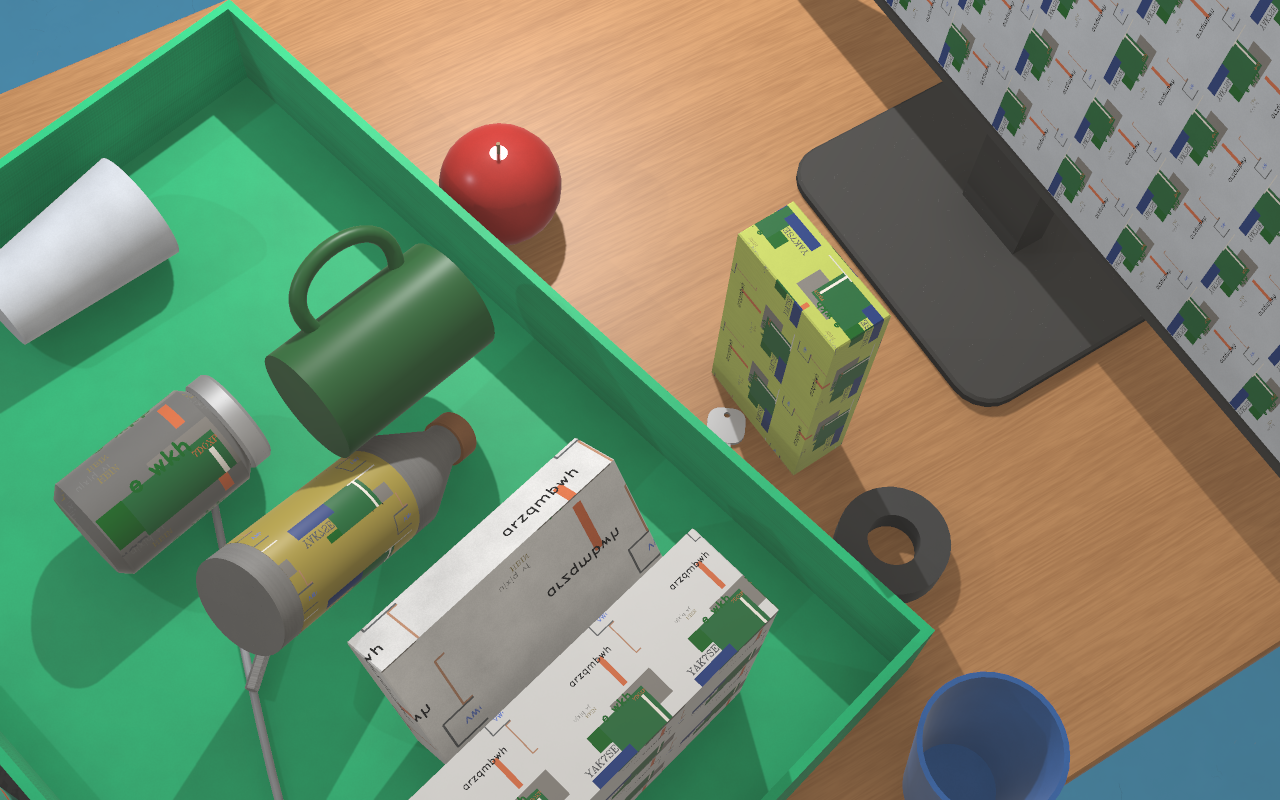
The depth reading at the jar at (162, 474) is 909 millimeters.
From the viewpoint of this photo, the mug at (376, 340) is 893 millimeters away.
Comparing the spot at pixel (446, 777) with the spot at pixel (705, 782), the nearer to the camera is the spot at pixel (446, 777).
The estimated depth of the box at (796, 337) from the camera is 887 millimeters.
